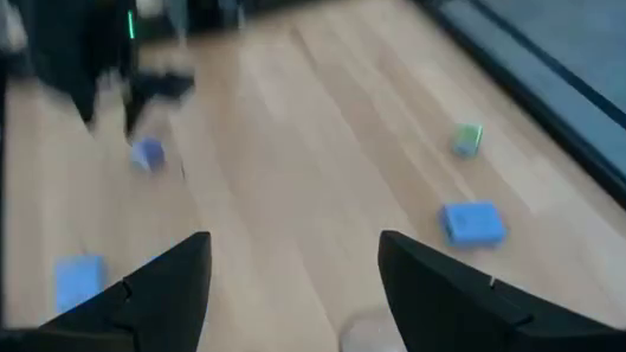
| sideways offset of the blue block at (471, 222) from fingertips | 8.7 inches to the right |
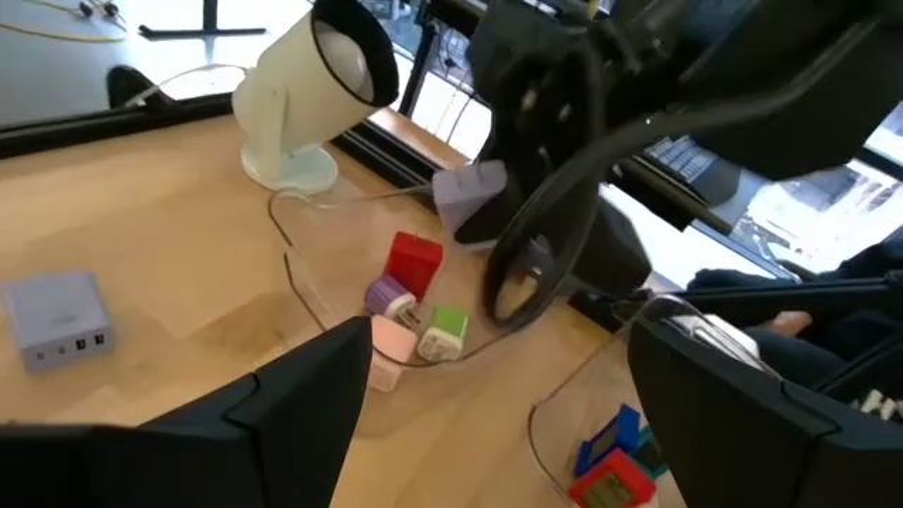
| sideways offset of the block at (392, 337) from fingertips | 2.4 inches to the left |
